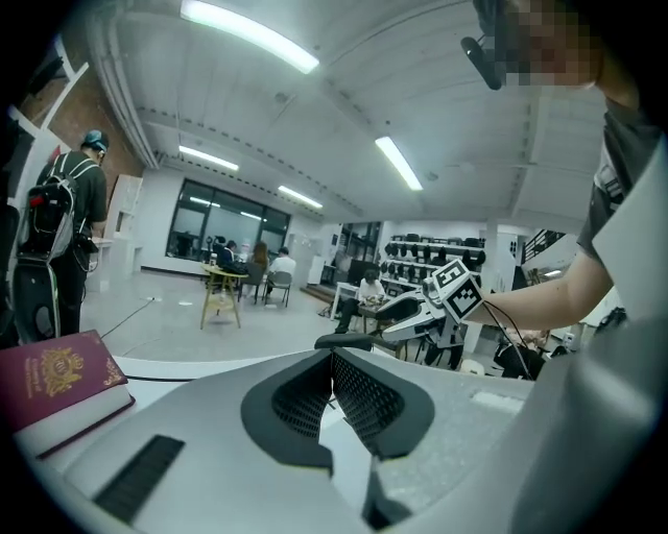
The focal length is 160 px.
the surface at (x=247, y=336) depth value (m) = 1.73
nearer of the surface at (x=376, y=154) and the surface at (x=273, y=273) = surface at (x=376, y=154)
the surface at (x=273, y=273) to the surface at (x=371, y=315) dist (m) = 2.03
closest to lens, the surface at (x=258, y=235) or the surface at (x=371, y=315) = surface at (x=371, y=315)
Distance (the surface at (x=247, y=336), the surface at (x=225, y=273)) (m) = 0.81
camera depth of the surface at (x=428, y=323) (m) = 0.23
